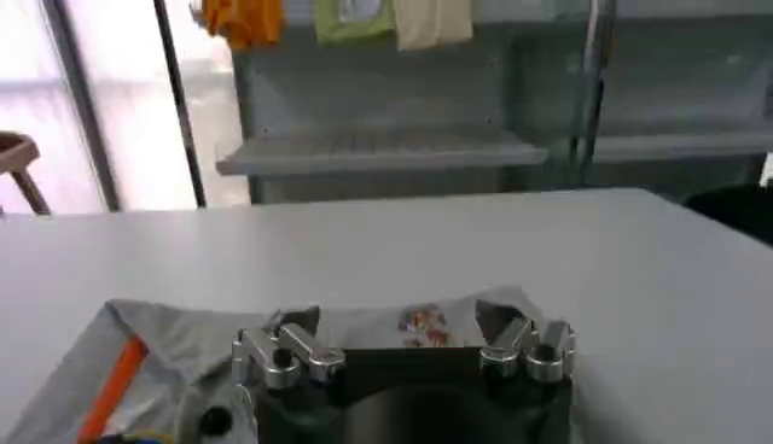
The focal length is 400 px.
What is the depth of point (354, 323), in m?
0.307
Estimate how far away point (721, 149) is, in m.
1.131
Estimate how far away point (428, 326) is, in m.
0.301
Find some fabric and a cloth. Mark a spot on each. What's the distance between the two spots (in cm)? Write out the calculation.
Fabric: pixel (336, 29), depth ≈ 94.9 cm
Cloth: pixel (433, 22), depth ≈ 96.3 cm
Difference in the image plane ≈ 23.3 cm
Depth difference = 96.3 − 94.9 = 1.4 cm
Straight-line distance = √(difference in the image plane² + depth difference²) = √(23.3² + 1.4²) = 23.3 cm
